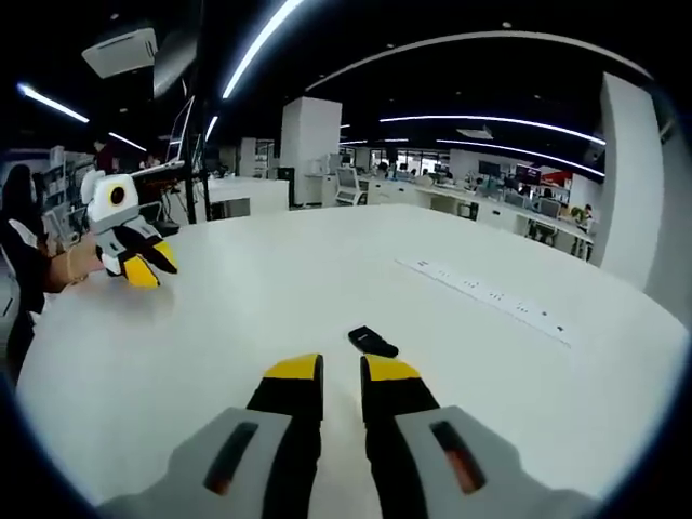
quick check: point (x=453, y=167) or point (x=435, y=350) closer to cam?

Point (x=435, y=350).

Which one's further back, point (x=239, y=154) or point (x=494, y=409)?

Point (x=239, y=154).

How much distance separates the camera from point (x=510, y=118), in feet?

10 feet.

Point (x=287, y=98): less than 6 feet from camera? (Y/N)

N.

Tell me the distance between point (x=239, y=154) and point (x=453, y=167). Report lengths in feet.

17 feet.

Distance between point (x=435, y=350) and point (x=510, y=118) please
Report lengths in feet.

17 feet.

